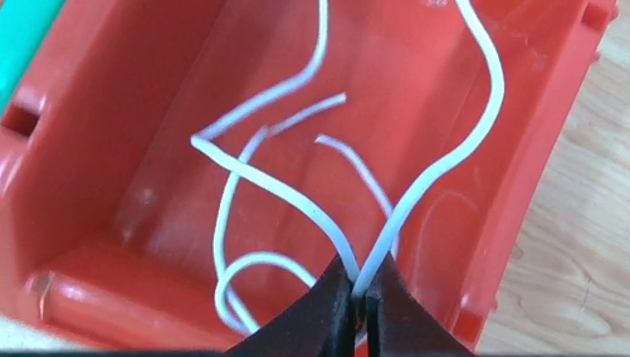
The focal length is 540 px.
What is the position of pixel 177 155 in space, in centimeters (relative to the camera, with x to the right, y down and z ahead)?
(-4.8, -0.8, 20.4)

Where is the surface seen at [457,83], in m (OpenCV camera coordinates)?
(0.057, -0.038, 0.211)

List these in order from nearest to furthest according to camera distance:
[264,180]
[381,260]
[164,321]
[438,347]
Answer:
[438,347] → [381,260] → [164,321] → [264,180]

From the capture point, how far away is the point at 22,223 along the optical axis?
0.446 ft

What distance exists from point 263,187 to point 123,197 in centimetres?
4.8

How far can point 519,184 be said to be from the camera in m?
0.134

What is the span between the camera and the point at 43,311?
0.519 ft

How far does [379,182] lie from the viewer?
8.17 inches

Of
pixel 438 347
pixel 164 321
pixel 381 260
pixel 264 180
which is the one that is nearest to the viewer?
pixel 438 347

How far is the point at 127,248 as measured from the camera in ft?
0.658

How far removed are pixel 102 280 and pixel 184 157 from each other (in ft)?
0.180

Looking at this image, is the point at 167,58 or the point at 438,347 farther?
the point at 167,58

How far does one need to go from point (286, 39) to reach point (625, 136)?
0.483 ft

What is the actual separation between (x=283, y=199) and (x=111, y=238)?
0.061 m

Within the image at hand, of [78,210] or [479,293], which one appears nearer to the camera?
[479,293]

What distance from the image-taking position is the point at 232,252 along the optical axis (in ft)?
0.667

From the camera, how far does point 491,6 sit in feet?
0.647

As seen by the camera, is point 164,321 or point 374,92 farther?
point 374,92

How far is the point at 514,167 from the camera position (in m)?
0.134

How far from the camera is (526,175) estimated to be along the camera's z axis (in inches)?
5.27

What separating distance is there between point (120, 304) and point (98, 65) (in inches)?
2.66

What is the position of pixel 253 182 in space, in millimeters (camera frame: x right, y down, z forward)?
(-22, 2, 205)
